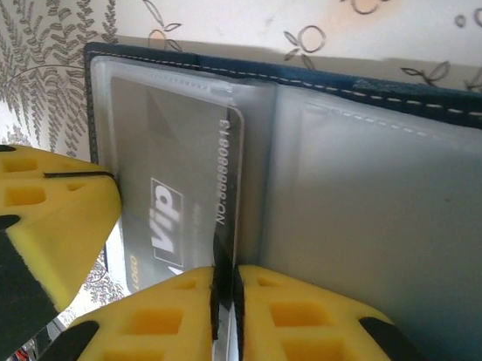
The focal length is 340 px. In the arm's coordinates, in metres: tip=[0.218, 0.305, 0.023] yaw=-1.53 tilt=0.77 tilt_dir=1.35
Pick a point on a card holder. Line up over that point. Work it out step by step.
Card holder: pixel (360, 87)
Going straight down, the gripper lands at: (226, 281)
Gap right in the image ≈ 0.029 m
Gap up in the image ≈ 0.053 m
Image right, in the arm's axes = (cos(yaw), sin(yaw)) = (cos(-1.53), sin(-1.53)) = (0.041, -0.999)
Image up, in the arm's axes = (-sin(yaw), cos(yaw)) = (0.999, 0.041)
Move = gap right × image right + gap up × image up = 0.029 × (0.041, -0.999) + 0.053 × (0.999, 0.041) = (0.054, -0.027) m
Target = tip + move = (0.218, 0.305) + (0.054, -0.027) = (0.272, 0.278) m
Length of the move = √(0.054² + (-0.027)²) = 0.060 m
Lined up before the move (within 0.02 m)? 0.060 ≥ 0.02, so no
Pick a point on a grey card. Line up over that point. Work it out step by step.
Grey card: pixel (176, 160)
Going straight down, the gripper lands at: (226, 281)
Gap right in the image ≈ -0.018 m
Gap up in the image ≈ 0.031 m
Image right, in the arm's axes = (cos(yaw), sin(yaw)) = (cos(-1.53), sin(-1.53)) = (0.041, -0.999)
Image up, in the arm's axes = (-sin(yaw), cos(yaw)) = (0.999, 0.041)
Move = gap right × image right + gap up × image up = -0.018 × (0.041, -0.999) + 0.031 × (0.999, 0.041) = (0.030, 0.019) m
Target = tip + move = (0.218, 0.305) + (0.030, 0.019) = (0.248, 0.324) m
Length of the move = √(0.030² + 0.019²) = 0.036 m
Lined up before the move (within 0.02 m)? 0.036 ≥ 0.02, so no
